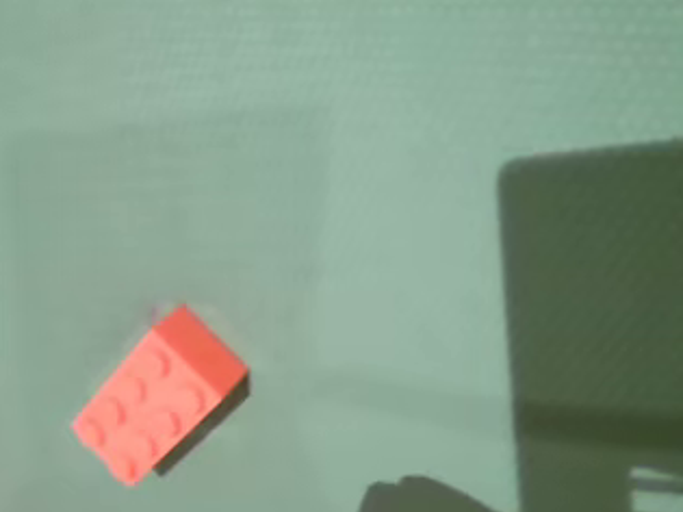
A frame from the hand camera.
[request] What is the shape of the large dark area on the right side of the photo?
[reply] It is roughly rectangular, with a rounded upper-left corner.
[request] Compute the depth of the spot at (252, 471) in camera coordinates.
[reply] approx. 14 cm
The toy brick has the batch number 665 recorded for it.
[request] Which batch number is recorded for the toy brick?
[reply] The toy brick's recorded batch number is 665.
[request] How far does the spot at (18, 278) lie from the point of view of this shot?
[reply] approx. 15 cm
[request] Are the camera and the block near (159, 393) separated by more than 11 cm? Answer yes or no.
[reply] yes
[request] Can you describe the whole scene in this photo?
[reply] A bright orange-red toy brick with round studs sits on a pale green surface, towards the lower left. A large dark area covers much of the right side, and a smaller dark shape pokes in at the bottom edge. The picture is slightly blurry.
[request] Depth of the spot at (291, 508) from the viewer?
[reply] approx. 14 cm
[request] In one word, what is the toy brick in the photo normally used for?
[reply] Building
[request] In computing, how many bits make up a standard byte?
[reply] Eight bits
